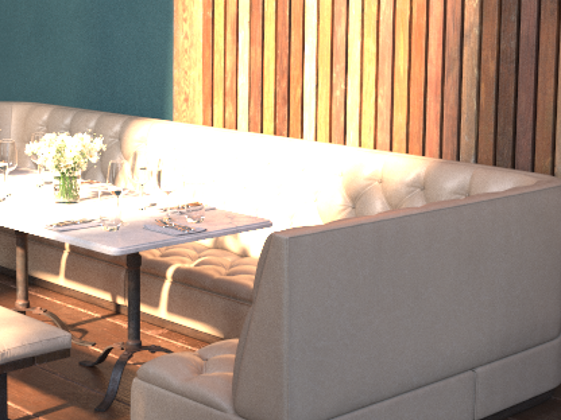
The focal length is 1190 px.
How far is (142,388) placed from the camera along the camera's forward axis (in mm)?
4120

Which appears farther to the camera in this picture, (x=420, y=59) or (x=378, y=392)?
(x=420, y=59)

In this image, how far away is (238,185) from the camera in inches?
232

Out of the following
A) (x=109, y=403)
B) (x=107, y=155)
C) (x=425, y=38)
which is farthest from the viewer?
(x=107, y=155)

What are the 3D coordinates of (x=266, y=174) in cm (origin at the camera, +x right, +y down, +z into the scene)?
(-7, -17, 577)

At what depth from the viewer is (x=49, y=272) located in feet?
20.3

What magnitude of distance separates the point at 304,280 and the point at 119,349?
1.51 meters

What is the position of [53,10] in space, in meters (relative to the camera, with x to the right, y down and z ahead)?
(-1.43, -1.26, 7.42)

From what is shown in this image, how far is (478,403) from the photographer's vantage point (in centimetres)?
432

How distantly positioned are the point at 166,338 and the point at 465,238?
1813mm

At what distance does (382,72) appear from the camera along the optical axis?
5466 mm

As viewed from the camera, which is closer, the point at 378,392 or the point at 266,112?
the point at 378,392

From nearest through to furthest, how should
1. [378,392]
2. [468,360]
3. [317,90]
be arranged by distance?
[378,392] < [468,360] < [317,90]

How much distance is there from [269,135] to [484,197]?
1.87 meters

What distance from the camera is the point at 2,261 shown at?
6524mm

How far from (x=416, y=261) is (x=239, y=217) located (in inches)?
40.5

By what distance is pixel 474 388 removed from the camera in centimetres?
429

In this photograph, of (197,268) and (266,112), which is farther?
(266,112)

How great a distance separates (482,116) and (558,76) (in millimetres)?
420

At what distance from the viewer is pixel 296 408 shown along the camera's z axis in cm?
365

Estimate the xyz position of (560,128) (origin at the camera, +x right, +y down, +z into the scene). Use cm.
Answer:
(114, -33, 483)

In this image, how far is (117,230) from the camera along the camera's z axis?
4.49m

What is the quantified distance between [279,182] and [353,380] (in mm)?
2011
